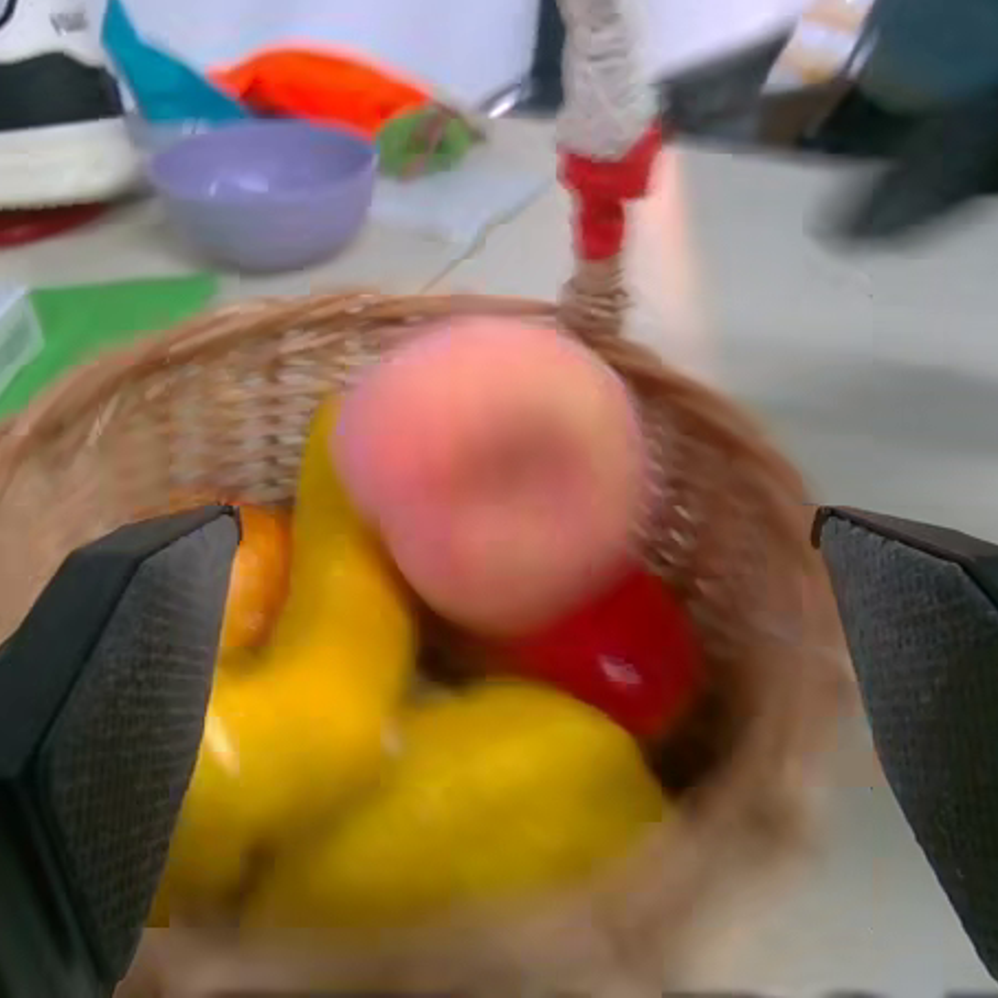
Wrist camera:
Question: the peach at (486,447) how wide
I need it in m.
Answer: 0.07 m

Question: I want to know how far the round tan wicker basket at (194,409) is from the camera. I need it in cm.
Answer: 26 cm

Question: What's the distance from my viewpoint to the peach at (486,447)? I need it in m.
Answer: 0.19 m

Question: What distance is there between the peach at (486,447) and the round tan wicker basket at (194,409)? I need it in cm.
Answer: 11 cm

